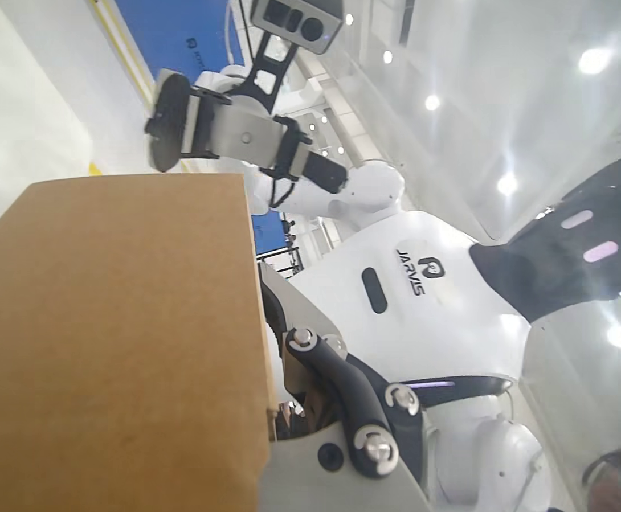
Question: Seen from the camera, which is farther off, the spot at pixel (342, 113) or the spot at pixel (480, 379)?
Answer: spot at pixel (342, 113)

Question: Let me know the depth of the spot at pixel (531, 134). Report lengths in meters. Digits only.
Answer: 4.12

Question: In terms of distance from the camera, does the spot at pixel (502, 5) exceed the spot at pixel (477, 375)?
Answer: yep

